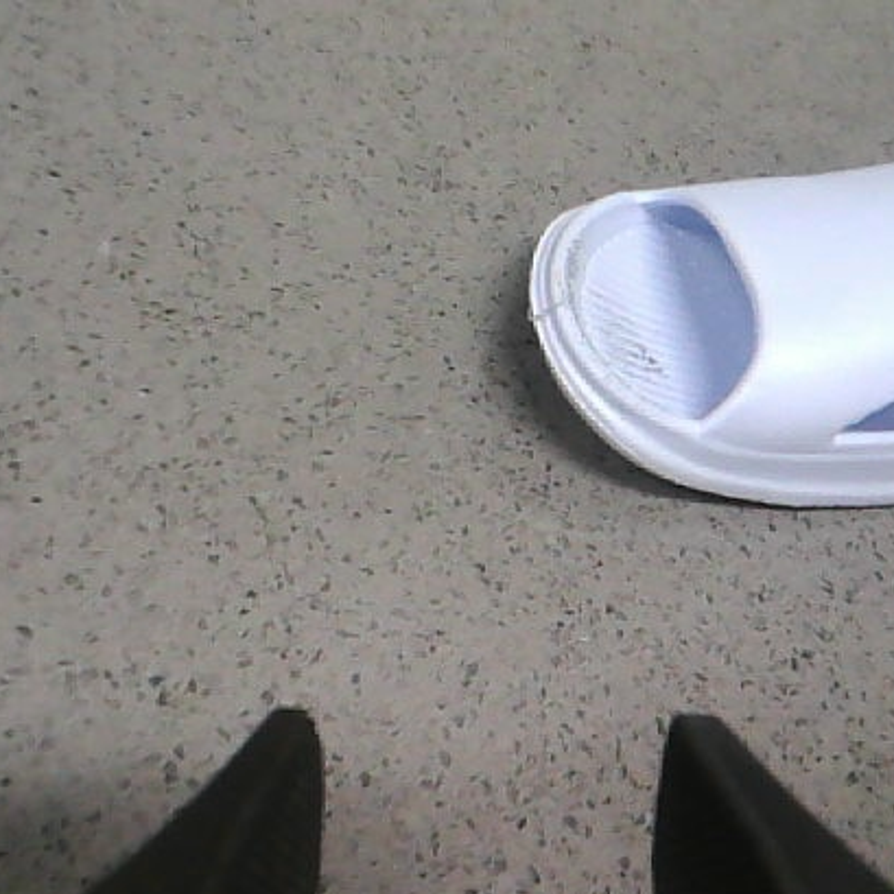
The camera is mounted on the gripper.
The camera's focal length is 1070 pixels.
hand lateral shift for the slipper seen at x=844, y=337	right: 8.4 centimetres
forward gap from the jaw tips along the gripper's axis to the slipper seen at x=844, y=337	15.2 centimetres
